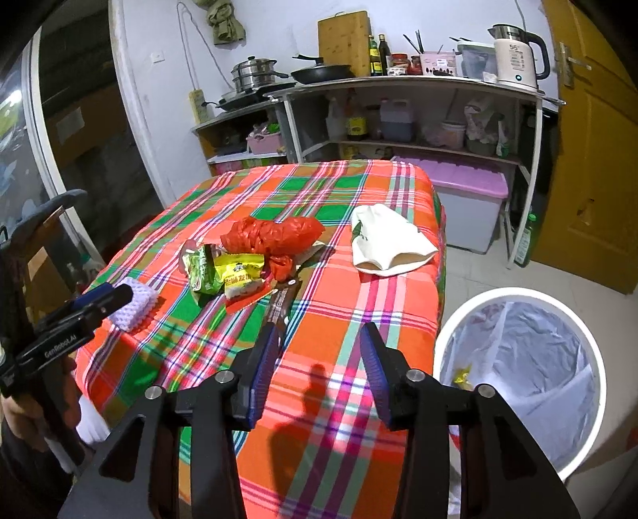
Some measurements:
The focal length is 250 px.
From the camera's viewpoint, the closer of the pink-lidded box seen at (467,200) and the crumpled red plastic bag seen at (275,236) is the crumpled red plastic bag.
The estimated depth of the white paper bag seen at (387,240) from the camera is 234mm.
In this image, the depth of the dark wrapper strip seen at (281,304) is roughly 223mm.
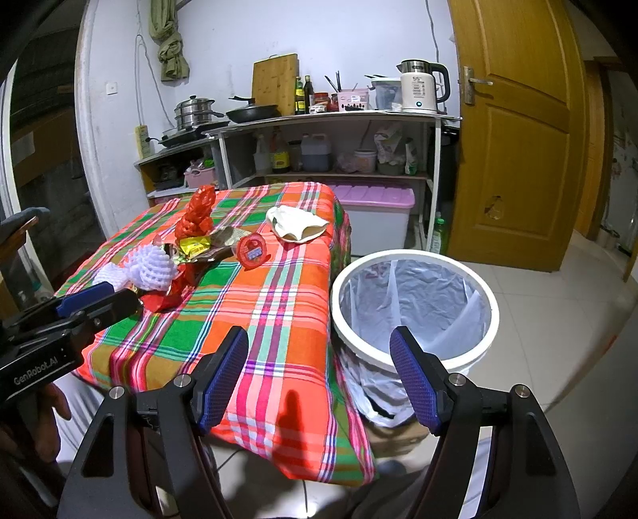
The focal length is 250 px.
From the camera's viewpoint, the closer of the surface at (137,129) and the pale grey liner seen at (414,302) is the pale grey liner seen at (414,302).
The estimated depth of the surface at (197,319) from the camera is 243mm.
In this image, the depth of the surface at (239,443) is roughly 172mm.
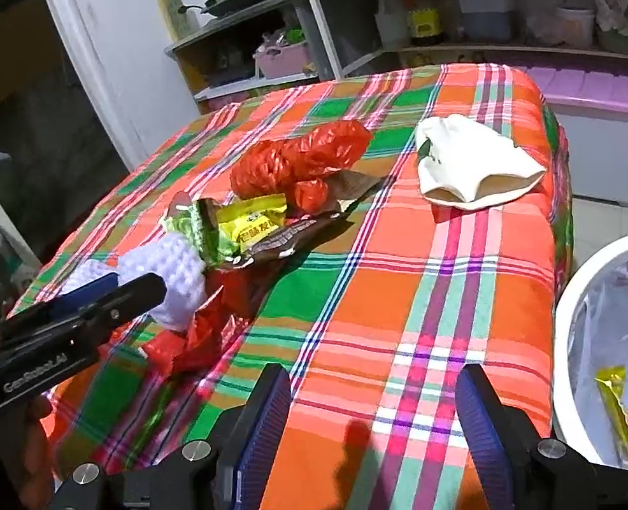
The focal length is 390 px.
From the camera's viewpoint, the closer of the surface at (267,442) and the surface at (420,372) is the surface at (267,442).
The estimated depth of the surface at (604,46) from the camera is 757mm.
In this image, the depth of the surface at (525,311) is roughly 174mm.
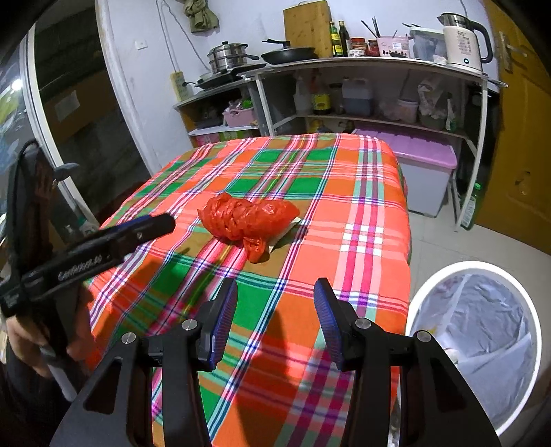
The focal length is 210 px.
From the camera's viewpoint, the closer of the surface at (257,175) and the plaid tablecloth seen at (310,193) is the plaid tablecloth seen at (310,193).
The estimated depth of the red bag seen at (246,220) from the camera is 205mm.
In this image, the depth of the surface at (386,138) is roughly 848mm.
